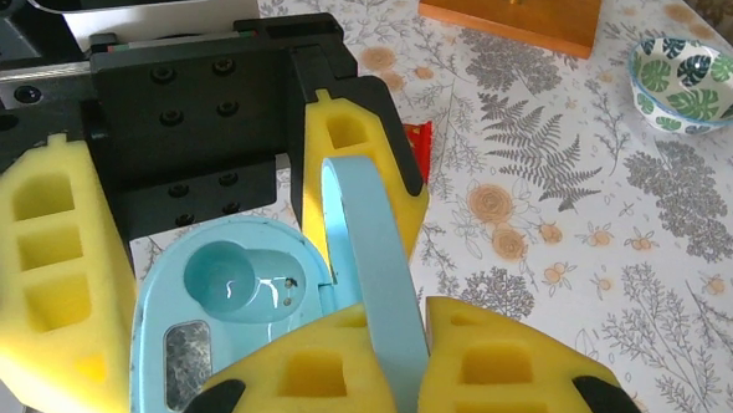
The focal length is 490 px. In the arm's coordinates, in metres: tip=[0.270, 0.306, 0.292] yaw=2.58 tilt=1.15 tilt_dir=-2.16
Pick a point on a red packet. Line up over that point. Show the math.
Red packet: pixel (420, 134)
Going straight down, the gripper lands at: (407, 322)
Error right in the image ≈ 0.036 m
Error up in the image ≈ 0.271 m
Image right, in the arm's axes = (cos(yaw), sin(yaw)) = (cos(2.58), sin(2.58)) = (-0.846, 0.533)
Image up, in the arm's axes = (-sin(yaw), cos(yaw)) = (-0.533, -0.846)
Move = error right * image right + error up * image up = 0.036 * (-0.846, 0.533) + 0.271 * (-0.533, -0.846) = (-0.175, -0.210) m
Target = tip + move = (0.270, 0.306) + (-0.175, -0.210) = (0.095, 0.096) m
Length of the move = sqrt((-0.175)^2 + (-0.210)^2) = 0.273 m
Lined up before moving (within 0.02 m)? 0.273 >= 0.02, so no
